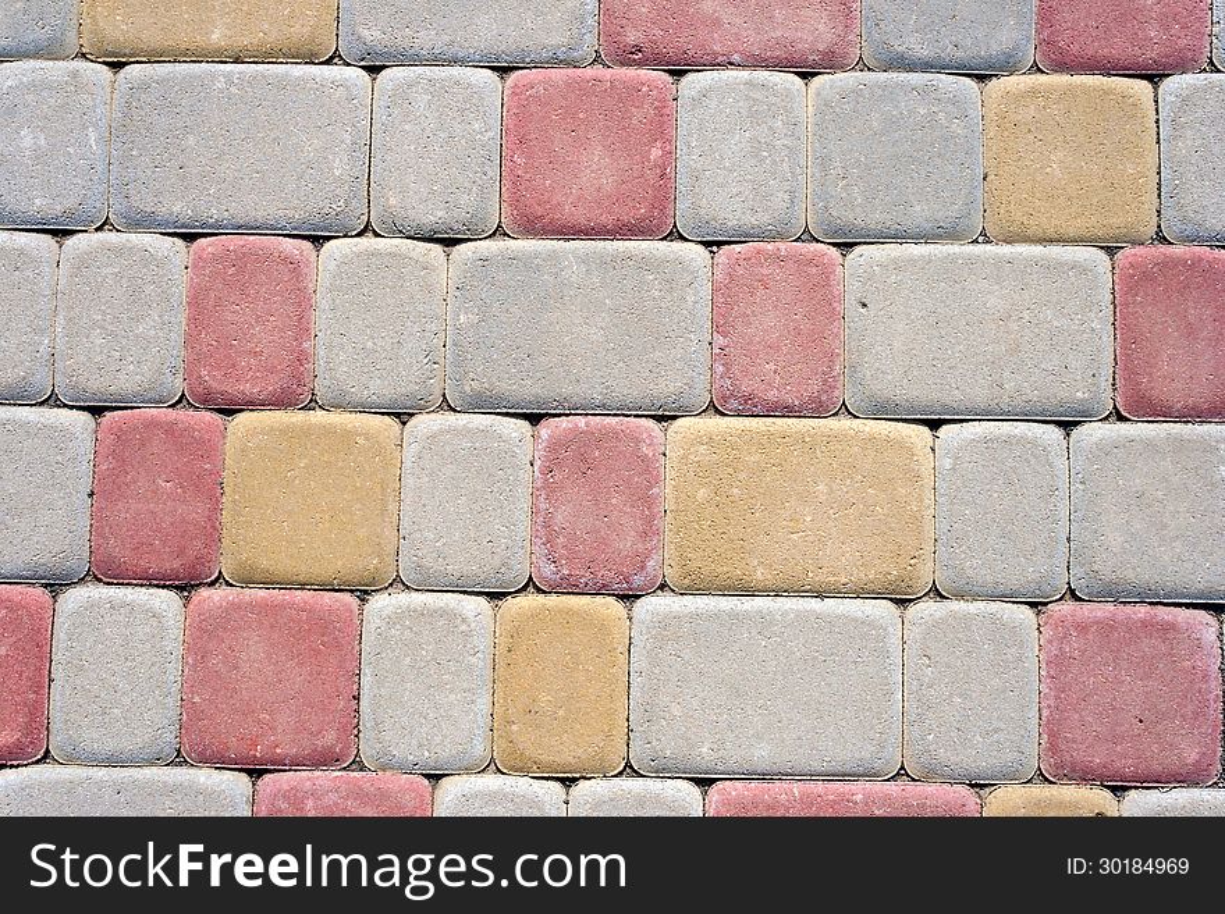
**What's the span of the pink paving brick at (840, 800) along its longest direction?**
6.9 in.

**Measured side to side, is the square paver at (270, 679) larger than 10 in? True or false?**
False.

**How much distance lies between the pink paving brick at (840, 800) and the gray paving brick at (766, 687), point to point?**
3.4 in.

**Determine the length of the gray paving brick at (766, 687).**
6.9 in.

